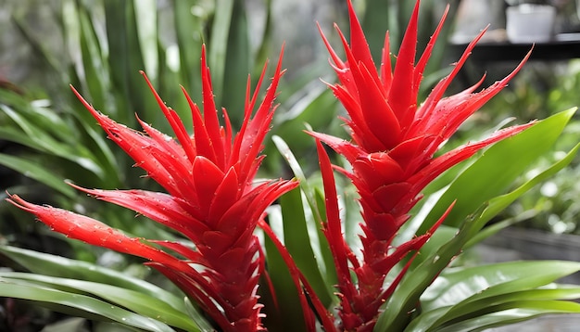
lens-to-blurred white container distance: 6.2 ft
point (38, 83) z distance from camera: 6.7 ft
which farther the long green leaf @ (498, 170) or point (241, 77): point (241, 77)
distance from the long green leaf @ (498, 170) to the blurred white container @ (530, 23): 3.1 ft
